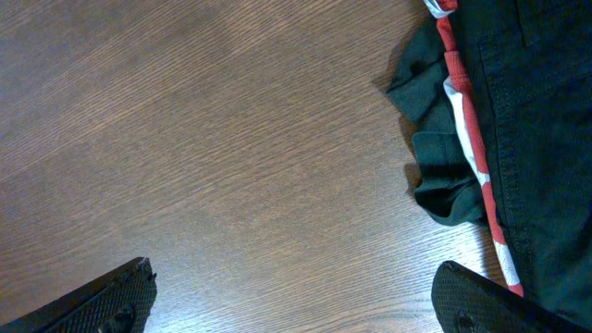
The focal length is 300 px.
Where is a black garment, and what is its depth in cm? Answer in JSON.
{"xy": [449, 195], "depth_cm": 23.9}
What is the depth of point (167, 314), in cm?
30.1
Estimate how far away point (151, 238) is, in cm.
29.1
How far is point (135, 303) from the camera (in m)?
0.084
